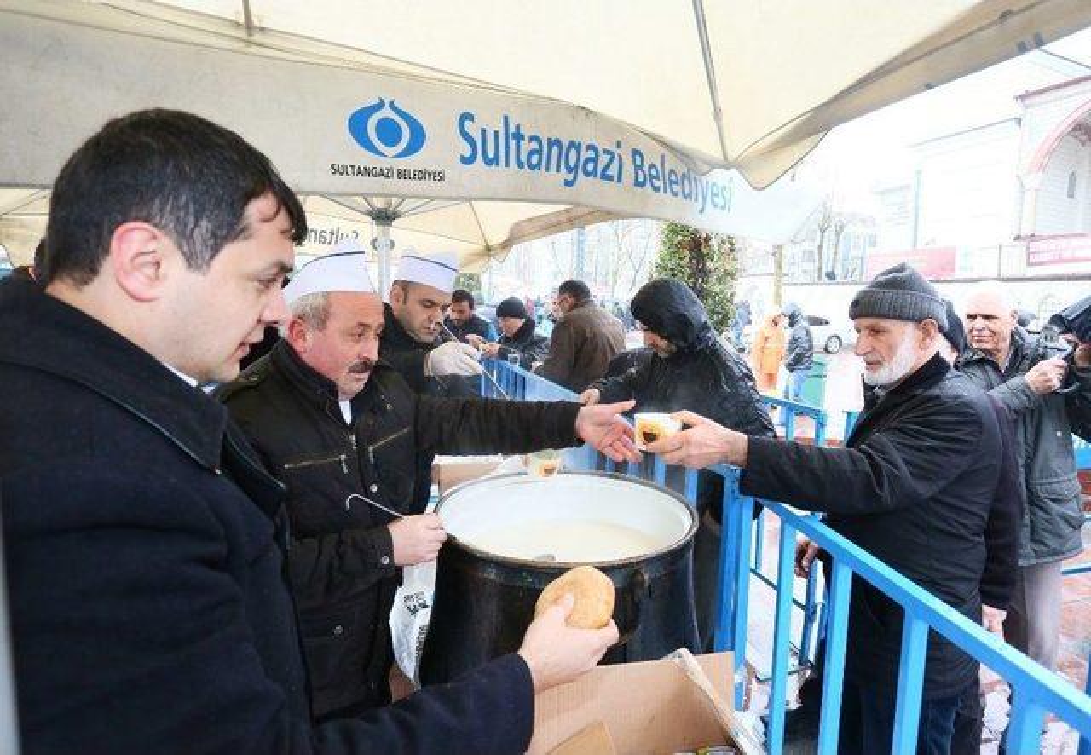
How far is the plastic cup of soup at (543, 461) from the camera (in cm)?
228.1
